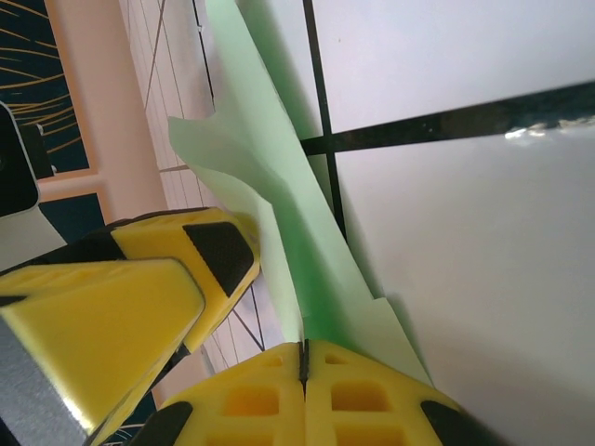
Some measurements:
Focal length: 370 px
From where the picture was taken, the surface at x=212, y=233 is about 123 mm away.
The distance between the camera and the surface at x=70, y=59 comes out to 592 mm.
The depth of the surface at x=232, y=150 is 136 mm.
The surface at x=300, y=197 lies at a distance from the surface at x=70, y=59 of about 675 mm.
